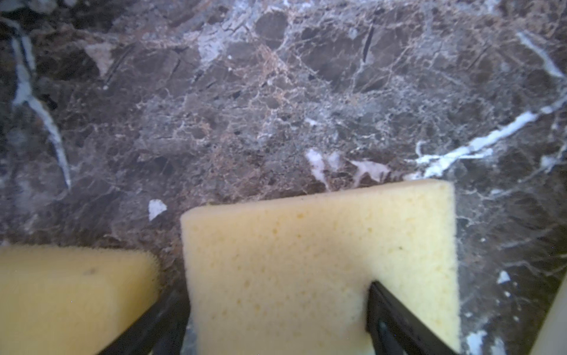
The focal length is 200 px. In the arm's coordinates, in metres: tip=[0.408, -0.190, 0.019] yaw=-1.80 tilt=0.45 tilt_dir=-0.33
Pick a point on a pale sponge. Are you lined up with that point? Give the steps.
Pale sponge: at (319, 252)
Where the gripper would land: (277, 289)
Error right in the picture ~ 0.017 m
Error up in the picture ~ 0.021 m
Picture right, in the arm's axes = (cos(yaw), sin(yaw)) = (cos(-1.80), sin(-1.80)) = (-0.227, -0.974)
Picture up, in the arm's axes = (-sin(yaw), cos(yaw)) = (0.974, -0.227)
Move = error right * picture right + error up * picture up = 0.017 * (-0.227, -0.974) + 0.021 * (0.974, -0.227) = (0.017, -0.021) m
New position = tip + move = (0.408, -0.190) + (0.017, -0.021) = (0.425, -0.211) m
Distance to move = sqrt(0.017**2 + (-0.021)**2) = 0.027 m
Lined up (within 0.02 m)? 0.027 >= 0.02, so no
